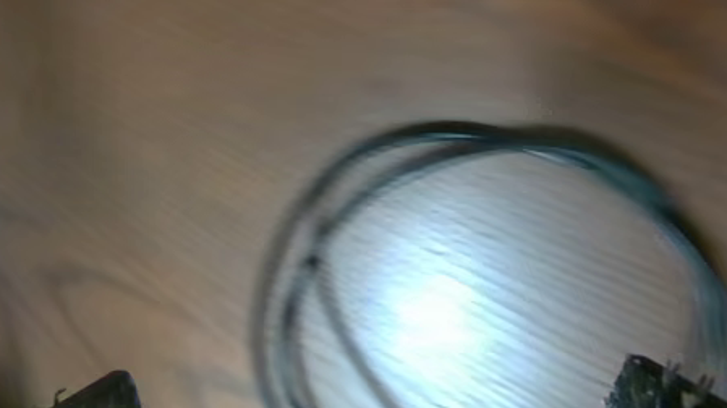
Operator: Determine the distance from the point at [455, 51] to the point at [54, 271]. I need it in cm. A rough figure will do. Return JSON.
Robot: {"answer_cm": 27}
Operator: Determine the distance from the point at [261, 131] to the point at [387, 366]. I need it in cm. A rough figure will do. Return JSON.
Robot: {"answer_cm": 11}
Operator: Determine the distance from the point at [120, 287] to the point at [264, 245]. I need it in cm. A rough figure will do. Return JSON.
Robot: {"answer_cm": 11}
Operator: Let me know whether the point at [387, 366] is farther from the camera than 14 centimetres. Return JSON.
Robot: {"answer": true}
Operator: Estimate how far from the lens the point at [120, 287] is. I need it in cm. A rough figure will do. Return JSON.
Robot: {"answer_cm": 28}
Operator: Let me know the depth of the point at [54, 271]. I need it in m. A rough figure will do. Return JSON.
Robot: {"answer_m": 0.31}
